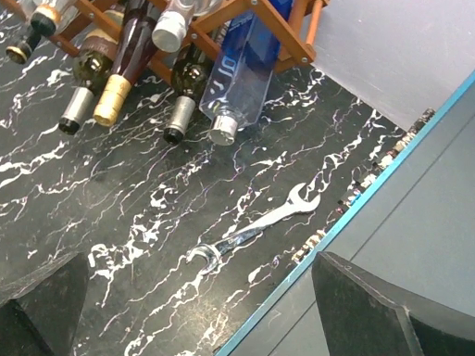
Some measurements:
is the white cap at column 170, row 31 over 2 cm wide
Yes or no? yes
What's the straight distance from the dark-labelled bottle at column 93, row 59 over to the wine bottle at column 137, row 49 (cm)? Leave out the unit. 10.0
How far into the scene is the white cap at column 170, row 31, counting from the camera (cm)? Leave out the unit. 43.4
